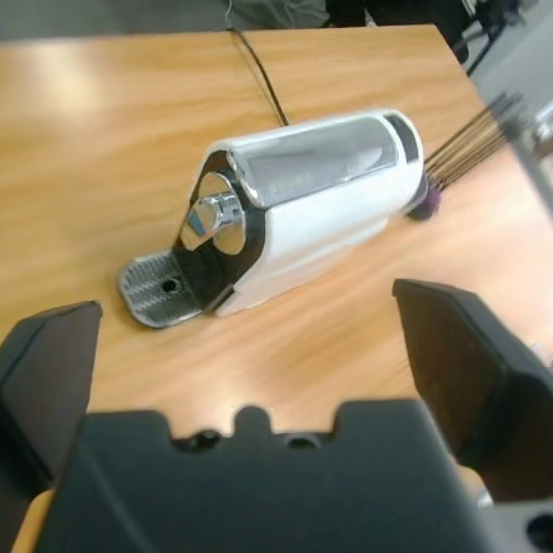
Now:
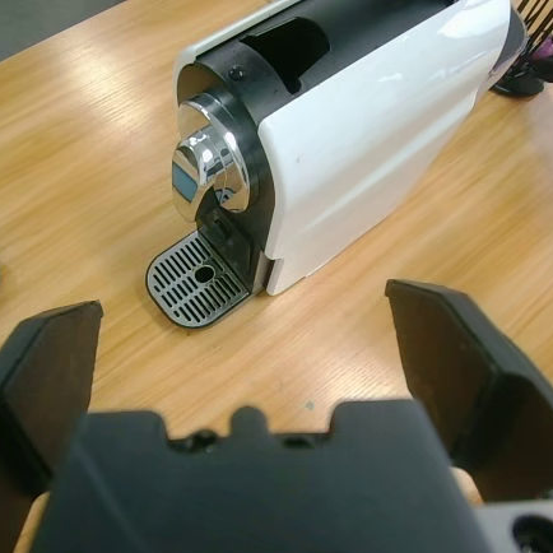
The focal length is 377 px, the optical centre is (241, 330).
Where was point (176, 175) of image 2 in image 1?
[192, 217]
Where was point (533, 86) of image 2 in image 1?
[425, 215]
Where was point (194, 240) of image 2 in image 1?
[167, 256]
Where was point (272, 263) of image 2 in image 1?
[231, 293]
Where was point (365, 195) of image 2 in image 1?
[306, 263]
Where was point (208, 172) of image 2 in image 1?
[221, 222]
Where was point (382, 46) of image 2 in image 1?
[345, 181]
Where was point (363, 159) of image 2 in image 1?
[316, 242]
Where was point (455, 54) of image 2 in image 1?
[383, 196]
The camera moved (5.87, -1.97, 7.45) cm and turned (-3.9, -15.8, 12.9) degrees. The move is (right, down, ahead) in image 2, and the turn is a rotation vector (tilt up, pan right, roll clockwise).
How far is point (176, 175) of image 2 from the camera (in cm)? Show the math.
Same point in image 1: (192, 217)
Lens distortion: small
Corrected for the turn = (192, 217) rotated by (3.9, 15.8, -12.9) degrees = (268, 192)
Disparity in x = 268 - 176 = 92 px
Pixels from centre = 268 - 241 = 27 px
Depth = (focal length * move right - pixels from centre * move ahead) / disparity = (377 * 5.87 - 27 * 7.45) / 92 = (2212.99 - 201.15) / 92 = 2011.84 / 92 = 21.9 cm
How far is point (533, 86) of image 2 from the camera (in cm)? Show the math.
Same point in image 1: (425, 215)
Lens distortion: too large to triangulate
Depth: about 46.2 cm
